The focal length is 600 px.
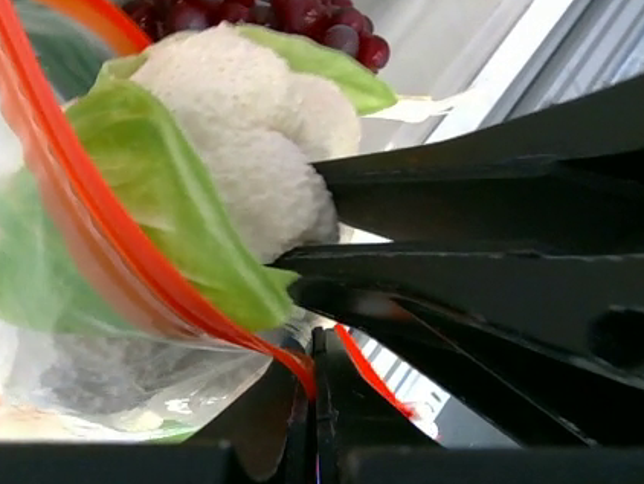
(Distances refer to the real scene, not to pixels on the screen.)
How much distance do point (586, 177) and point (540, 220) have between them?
1.6 centimetres

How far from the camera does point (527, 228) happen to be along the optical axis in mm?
111

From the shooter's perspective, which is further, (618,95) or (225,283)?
(225,283)

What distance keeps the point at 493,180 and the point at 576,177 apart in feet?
0.044

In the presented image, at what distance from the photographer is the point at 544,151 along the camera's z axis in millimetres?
96

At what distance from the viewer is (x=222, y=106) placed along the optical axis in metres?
0.127

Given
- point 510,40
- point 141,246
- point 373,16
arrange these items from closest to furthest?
point 141,246 < point 510,40 < point 373,16

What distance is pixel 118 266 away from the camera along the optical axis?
0.384ft

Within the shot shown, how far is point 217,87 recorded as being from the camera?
0.128m

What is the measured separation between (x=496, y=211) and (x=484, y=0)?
1.115 feet

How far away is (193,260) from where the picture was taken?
117mm

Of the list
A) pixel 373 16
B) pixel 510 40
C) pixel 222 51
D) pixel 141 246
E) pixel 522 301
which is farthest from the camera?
pixel 373 16

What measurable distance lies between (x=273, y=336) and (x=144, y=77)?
6.4 cm

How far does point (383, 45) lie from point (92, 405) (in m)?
0.275

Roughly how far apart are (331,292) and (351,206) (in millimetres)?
19

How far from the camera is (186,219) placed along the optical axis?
116mm

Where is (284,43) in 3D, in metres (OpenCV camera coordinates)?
(-0.010, -0.051, 0.153)

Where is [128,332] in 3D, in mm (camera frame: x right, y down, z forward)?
(-40, 19, 124)

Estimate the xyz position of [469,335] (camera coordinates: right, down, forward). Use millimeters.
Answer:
(27, 17, 109)

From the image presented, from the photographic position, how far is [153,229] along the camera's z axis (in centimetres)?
11.9

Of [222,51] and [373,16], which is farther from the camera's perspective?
[373,16]

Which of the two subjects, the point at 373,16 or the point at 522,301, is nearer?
the point at 522,301

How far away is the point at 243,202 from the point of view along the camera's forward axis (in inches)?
4.72
